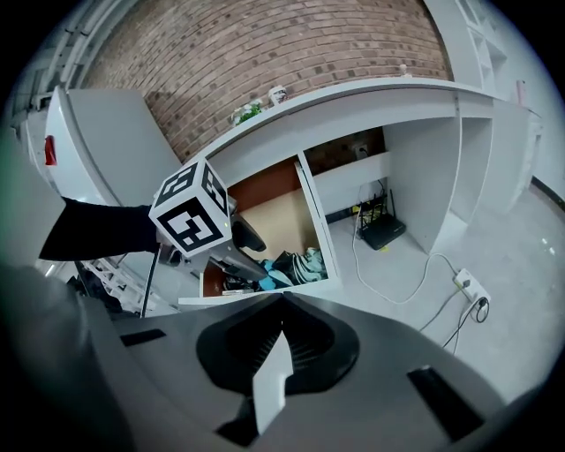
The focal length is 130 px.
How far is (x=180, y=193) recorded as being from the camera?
0.101 metres

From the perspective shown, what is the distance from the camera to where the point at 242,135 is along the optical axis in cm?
20.2

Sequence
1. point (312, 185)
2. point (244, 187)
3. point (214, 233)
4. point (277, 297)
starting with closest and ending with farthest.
1. point (277, 297)
2. point (214, 233)
3. point (312, 185)
4. point (244, 187)

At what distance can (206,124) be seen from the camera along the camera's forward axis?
1.953 ft

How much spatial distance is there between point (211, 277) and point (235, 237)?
0.464 feet

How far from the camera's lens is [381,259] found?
1.989ft

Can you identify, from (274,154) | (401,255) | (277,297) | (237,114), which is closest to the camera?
(277,297)

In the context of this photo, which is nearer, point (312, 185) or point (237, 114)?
point (312, 185)

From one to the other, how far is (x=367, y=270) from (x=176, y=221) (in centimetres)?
77.1

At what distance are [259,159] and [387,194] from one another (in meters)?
0.844

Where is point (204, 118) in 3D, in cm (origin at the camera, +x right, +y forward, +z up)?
(-45.1, 57.3, 61.6)

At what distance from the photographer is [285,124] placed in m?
0.210

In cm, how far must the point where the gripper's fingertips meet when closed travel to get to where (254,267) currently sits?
10.1

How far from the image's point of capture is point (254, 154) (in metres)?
0.242

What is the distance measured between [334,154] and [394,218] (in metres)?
0.552

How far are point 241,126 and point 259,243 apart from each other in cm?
20.7

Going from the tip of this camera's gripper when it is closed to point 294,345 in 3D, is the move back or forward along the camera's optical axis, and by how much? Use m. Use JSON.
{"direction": "back", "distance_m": 0.022}

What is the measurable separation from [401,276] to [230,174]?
31.85 inches

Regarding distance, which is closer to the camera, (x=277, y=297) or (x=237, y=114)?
(x=277, y=297)

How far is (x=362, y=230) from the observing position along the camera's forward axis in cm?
75.3

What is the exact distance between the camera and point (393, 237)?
2.077 ft

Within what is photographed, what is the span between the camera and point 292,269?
23.6 cm

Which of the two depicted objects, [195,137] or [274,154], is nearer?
[274,154]

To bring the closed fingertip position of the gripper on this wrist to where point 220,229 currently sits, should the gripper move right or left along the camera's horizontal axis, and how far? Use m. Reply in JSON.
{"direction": "left", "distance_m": 0.059}

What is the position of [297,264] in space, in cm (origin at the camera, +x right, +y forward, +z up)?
(2.5, 23.6, -6.9)

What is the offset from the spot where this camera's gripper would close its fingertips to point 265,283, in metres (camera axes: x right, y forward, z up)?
(-0.029, 0.145, -0.060)

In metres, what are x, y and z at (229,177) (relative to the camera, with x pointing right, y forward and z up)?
(-0.117, 0.267, 0.107)
